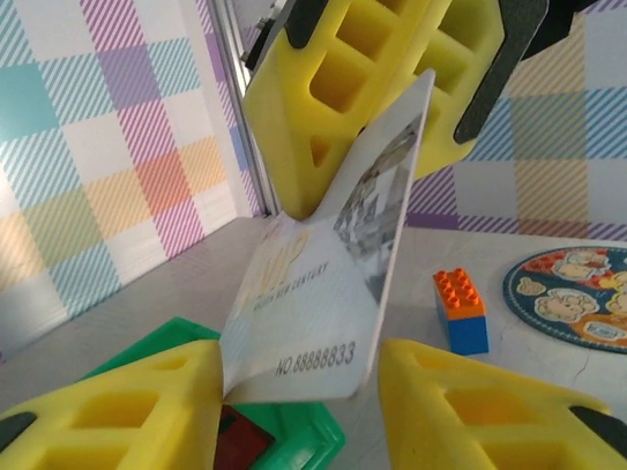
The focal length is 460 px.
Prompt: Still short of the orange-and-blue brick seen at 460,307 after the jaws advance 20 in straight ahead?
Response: nope

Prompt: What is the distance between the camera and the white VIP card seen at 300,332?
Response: 2.8 in from the camera.

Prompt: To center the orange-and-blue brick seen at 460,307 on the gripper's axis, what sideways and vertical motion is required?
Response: Go 5.5 in right and 7.2 in down.

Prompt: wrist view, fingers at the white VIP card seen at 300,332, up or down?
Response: Up, in the camera frame.

